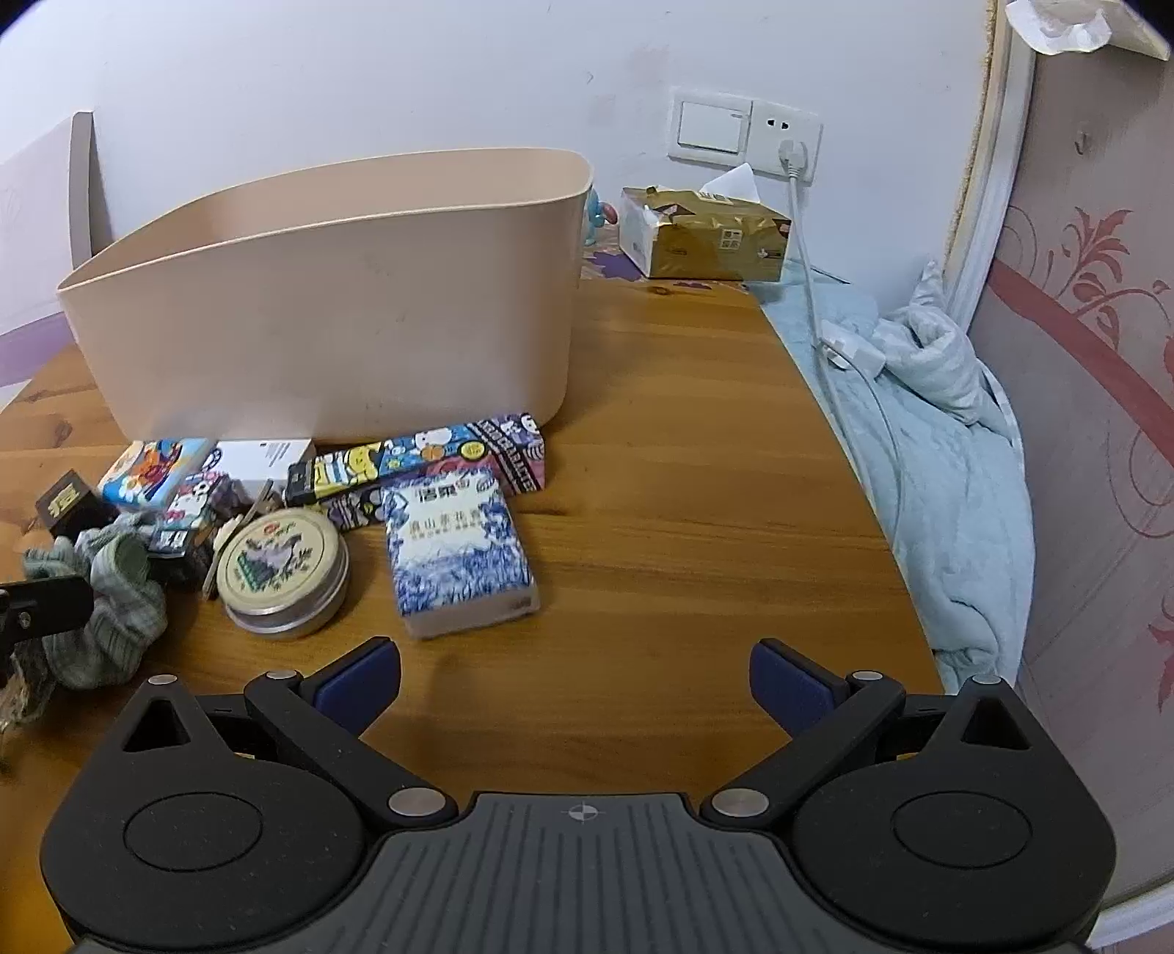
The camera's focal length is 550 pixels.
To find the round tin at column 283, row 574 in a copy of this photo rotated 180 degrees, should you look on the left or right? right
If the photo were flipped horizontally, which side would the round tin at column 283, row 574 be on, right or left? right
